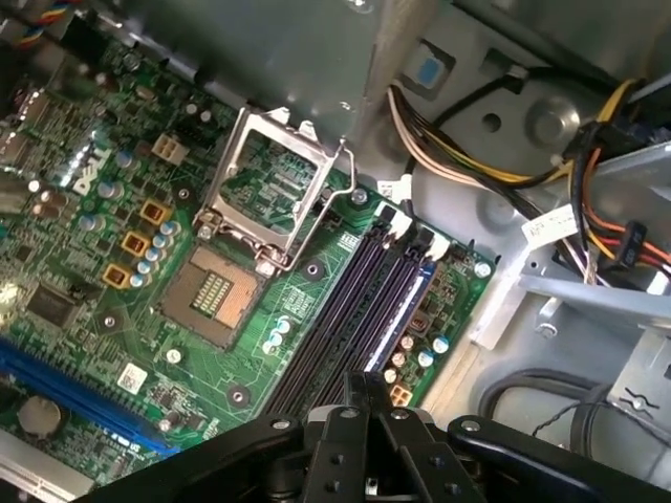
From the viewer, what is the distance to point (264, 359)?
8.28 inches

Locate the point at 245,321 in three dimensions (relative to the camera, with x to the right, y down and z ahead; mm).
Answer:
(-46, 33, 210)

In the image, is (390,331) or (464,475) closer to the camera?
(464,475)

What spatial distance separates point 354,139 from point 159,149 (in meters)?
0.10

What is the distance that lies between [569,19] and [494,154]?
6.6cm

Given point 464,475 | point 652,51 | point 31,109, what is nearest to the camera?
point 464,475

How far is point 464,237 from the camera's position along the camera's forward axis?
0.22 meters

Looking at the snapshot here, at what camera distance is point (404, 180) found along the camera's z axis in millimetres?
208

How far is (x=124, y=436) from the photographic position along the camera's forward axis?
0.656 ft

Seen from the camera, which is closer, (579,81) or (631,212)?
(631,212)

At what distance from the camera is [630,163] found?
151 mm

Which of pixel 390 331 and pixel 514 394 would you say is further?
pixel 514 394

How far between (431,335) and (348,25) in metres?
0.16

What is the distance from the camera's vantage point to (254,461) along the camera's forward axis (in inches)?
3.73

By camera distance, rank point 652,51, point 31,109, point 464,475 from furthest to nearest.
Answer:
point 31,109, point 652,51, point 464,475

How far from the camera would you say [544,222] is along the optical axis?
185mm

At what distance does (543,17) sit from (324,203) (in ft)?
0.45

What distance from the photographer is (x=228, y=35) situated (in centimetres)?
14.0

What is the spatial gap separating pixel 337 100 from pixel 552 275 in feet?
0.48

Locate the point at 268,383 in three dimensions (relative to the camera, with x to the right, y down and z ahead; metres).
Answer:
(-0.034, 0.065, 0.211)

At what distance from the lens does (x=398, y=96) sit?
19.3cm

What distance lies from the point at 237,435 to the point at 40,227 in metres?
0.18

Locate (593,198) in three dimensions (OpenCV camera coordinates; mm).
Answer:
(119, -27, 190)
